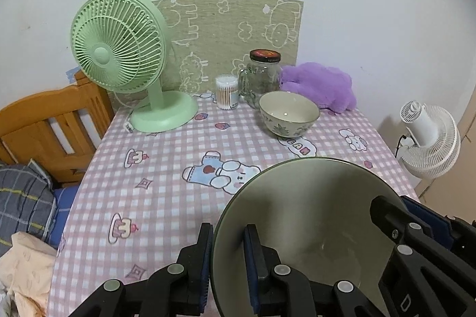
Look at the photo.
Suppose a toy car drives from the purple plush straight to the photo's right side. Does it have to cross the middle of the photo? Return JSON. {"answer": "no"}
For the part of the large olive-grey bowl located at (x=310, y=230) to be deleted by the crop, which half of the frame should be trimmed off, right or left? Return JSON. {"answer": "right"}
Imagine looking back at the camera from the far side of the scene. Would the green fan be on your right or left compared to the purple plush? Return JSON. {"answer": "right"}
